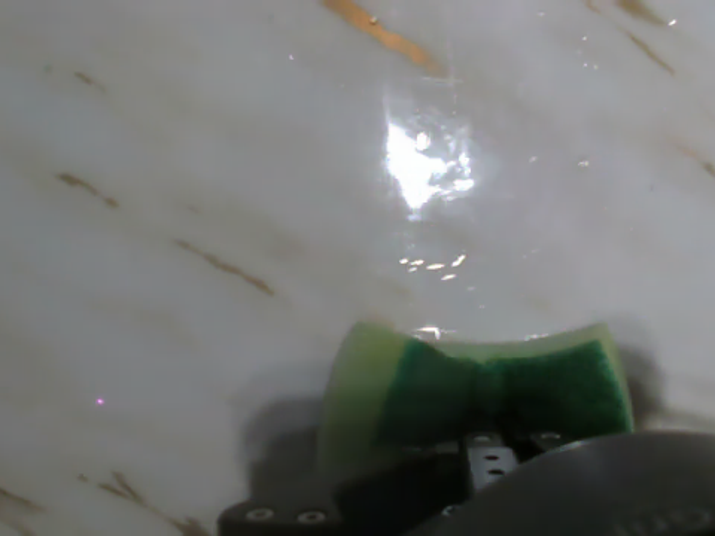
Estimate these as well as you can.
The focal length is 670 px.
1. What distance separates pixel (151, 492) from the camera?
9.1in
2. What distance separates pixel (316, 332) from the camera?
9.0in
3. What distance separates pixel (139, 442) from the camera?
9.1in
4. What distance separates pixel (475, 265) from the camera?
9.0in
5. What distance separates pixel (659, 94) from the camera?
8.9in
